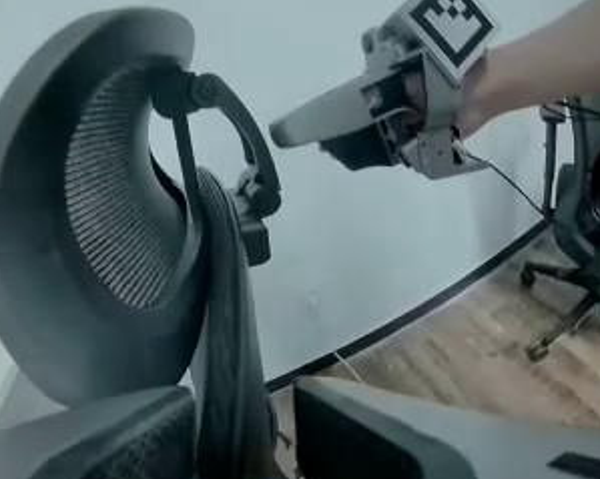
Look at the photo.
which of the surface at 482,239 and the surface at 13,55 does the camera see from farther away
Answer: the surface at 482,239
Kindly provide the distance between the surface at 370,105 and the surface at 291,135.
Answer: around 6.6 cm
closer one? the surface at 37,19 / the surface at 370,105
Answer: the surface at 370,105
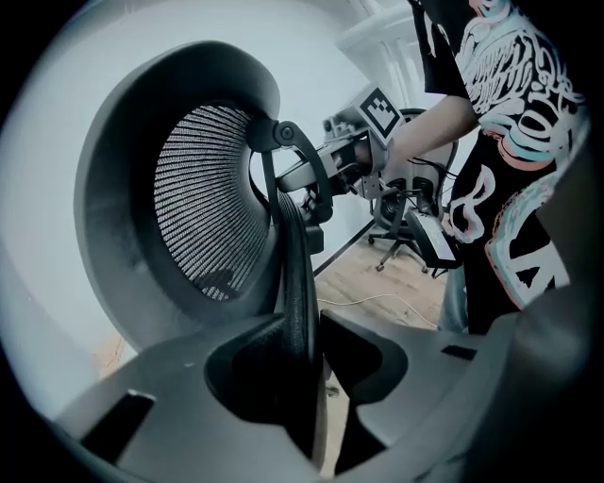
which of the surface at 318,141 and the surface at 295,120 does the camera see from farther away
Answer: the surface at 318,141
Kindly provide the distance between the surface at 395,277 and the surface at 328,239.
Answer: around 64.8 cm
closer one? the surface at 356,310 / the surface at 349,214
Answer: the surface at 356,310
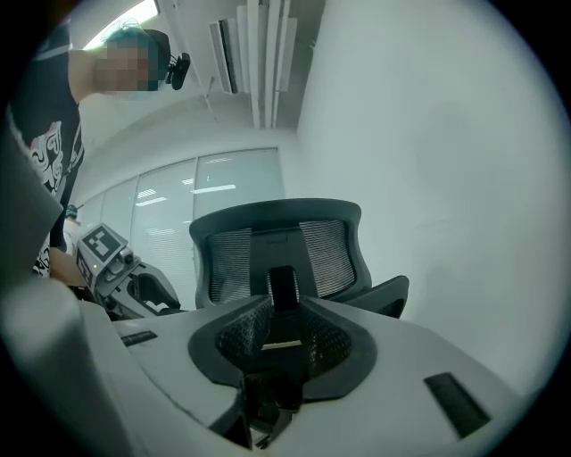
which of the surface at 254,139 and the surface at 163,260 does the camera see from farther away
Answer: the surface at 254,139
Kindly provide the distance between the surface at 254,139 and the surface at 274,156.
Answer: around 37.8 cm
